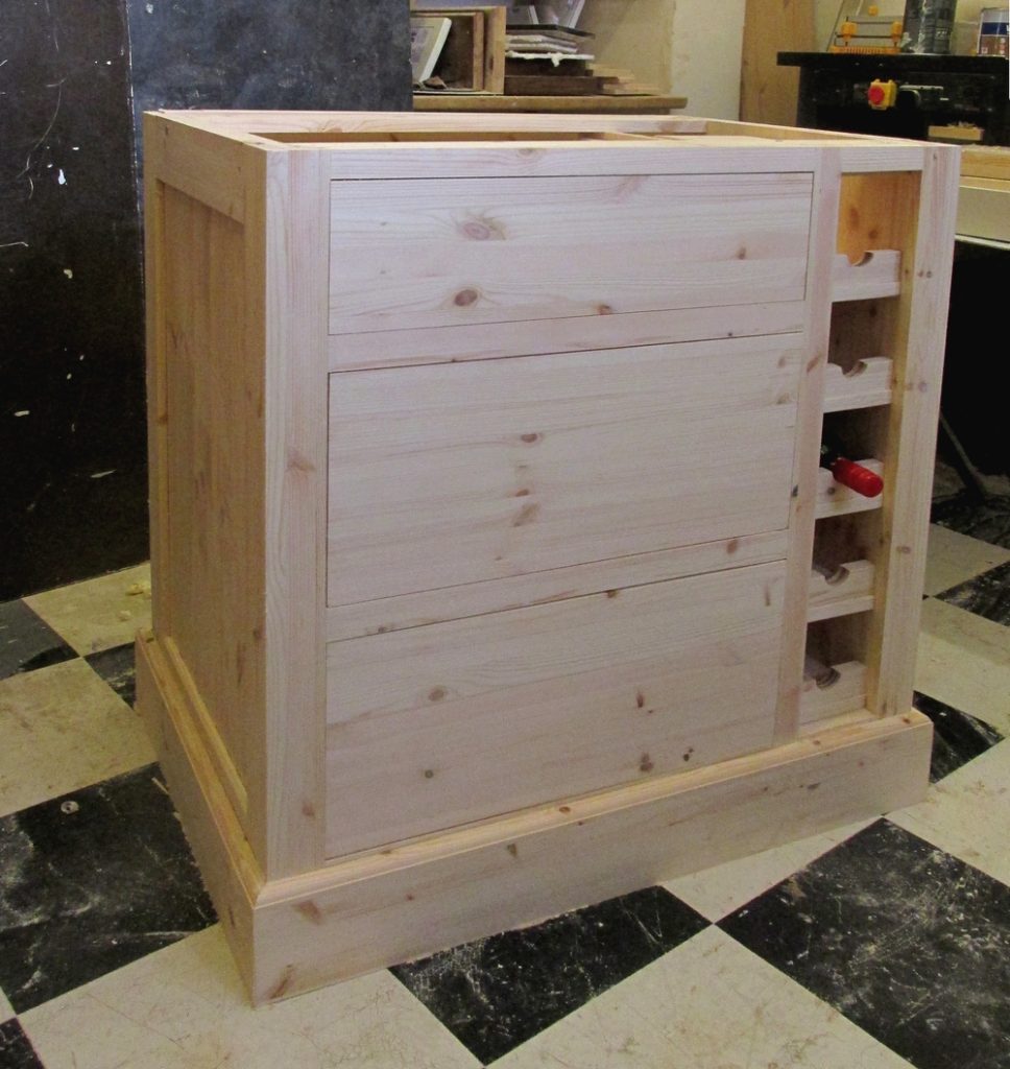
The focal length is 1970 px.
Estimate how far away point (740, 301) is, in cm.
210.9
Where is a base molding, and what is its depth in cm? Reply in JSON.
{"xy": [511, 846], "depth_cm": 214.9}
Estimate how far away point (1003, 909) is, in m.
2.243
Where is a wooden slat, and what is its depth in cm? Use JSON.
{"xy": [293, 499], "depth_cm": 194.3}
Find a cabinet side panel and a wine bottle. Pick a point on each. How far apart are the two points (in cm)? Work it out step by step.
Cabinet side panel: pixel (211, 480), depth ≈ 217.0 cm
Wine bottle: pixel (848, 470), depth ≈ 223.3 cm
Offset across the image ≈ 71.3 cm
Depth offset = 223.3 − 217.0 = 6.3 cm
Total distance = √(offset across the image² + depth offset²) = √(71.3² + 6.3²) = 71.6 cm
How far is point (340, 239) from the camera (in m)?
1.889
